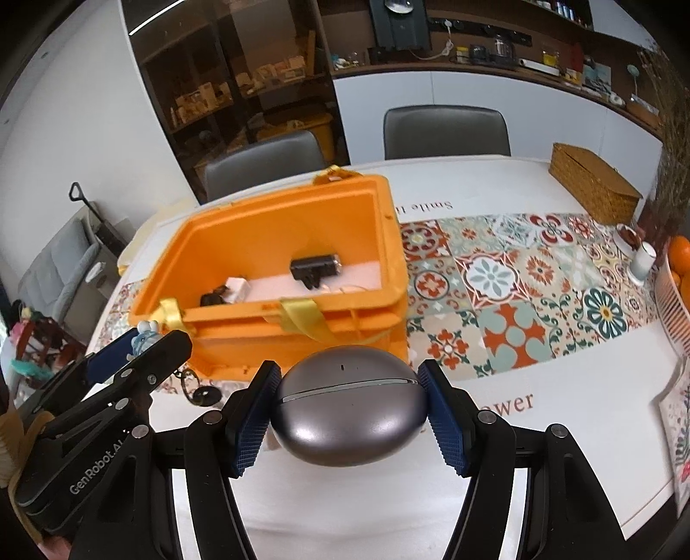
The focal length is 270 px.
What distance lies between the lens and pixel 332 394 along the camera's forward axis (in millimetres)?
91

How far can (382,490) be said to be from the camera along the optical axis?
0.692 ft

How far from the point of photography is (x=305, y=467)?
0.779ft

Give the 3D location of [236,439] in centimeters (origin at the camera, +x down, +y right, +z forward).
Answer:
(4.3, -3.4, 6.6)

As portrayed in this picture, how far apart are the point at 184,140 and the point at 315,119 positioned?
0.696m

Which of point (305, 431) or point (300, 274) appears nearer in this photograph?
point (305, 431)

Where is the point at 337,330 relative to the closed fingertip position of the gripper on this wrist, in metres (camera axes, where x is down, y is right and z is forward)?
(-0.012, -0.010, 0.070)

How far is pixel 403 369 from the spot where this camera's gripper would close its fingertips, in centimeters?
3.6

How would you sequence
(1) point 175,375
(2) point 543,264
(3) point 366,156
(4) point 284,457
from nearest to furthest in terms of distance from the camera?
1. (4) point 284,457
2. (1) point 175,375
3. (2) point 543,264
4. (3) point 366,156

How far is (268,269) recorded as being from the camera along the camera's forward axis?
395 mm

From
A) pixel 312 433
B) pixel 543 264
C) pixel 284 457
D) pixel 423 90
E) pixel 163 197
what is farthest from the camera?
pixel 163 197

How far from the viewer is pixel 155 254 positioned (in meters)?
0.589

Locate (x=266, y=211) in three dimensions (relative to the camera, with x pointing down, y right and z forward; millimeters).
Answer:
(-109, -106, 317)

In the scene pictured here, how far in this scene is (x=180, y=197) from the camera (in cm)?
147.7

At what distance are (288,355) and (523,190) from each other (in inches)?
23.33

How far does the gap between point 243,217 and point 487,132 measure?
0.694 m

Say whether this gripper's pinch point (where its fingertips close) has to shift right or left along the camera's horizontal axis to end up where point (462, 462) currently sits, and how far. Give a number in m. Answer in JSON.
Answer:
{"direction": "right", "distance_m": 0.032}

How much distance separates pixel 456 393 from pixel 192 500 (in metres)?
0.089

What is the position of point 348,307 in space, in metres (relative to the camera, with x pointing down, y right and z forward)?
(0.007, 0.000, 0.178)

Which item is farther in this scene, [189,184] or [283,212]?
[189,184]

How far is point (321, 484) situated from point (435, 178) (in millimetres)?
608

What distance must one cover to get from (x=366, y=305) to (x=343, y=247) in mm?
202

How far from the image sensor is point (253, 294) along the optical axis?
0.394 metres

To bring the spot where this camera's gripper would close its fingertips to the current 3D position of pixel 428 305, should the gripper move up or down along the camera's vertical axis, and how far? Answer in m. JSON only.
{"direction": "up", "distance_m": 0.026}

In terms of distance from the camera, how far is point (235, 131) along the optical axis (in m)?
1.167

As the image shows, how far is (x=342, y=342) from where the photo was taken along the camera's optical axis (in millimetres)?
210

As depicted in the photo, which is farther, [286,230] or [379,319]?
[286,230]
